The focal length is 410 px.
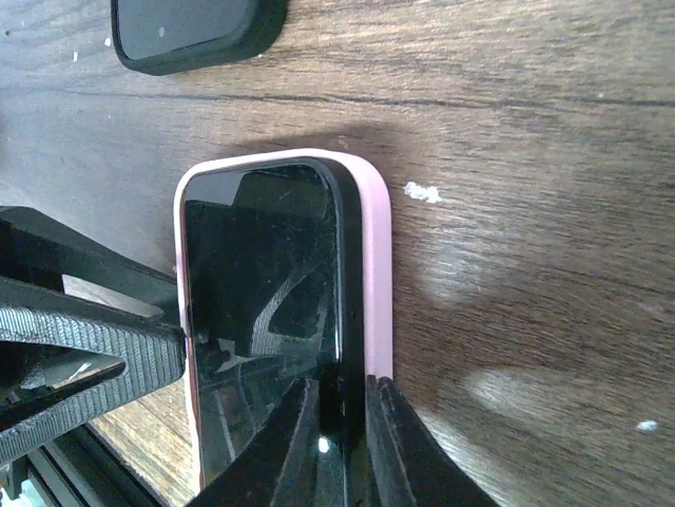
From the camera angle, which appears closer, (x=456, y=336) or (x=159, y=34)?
(x=456, y=336)

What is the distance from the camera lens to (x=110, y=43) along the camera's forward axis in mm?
172

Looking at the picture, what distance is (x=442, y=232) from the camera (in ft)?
0.304

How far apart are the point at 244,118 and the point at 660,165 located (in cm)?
10.5

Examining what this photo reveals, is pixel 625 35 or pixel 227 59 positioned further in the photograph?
pixel 227 59

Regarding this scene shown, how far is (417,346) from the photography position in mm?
100

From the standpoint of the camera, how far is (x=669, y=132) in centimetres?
6.7

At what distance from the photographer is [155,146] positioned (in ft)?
0.523

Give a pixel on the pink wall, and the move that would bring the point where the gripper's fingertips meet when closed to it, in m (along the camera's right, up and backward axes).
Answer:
(377, 264), offset (0.008, 0.032, 0.003)

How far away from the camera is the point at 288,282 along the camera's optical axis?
0.098m

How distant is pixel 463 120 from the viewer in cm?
8.7

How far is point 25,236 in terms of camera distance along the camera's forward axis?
137 millimetres

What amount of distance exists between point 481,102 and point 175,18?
9.6 cm

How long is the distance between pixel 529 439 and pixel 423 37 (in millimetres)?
90

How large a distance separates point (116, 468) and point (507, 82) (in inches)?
10.78

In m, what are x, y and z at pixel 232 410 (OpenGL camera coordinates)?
(-0.030, -0.046, -0.120)

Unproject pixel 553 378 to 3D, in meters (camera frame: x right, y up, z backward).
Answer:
(0.044, -0.025, -0.082)
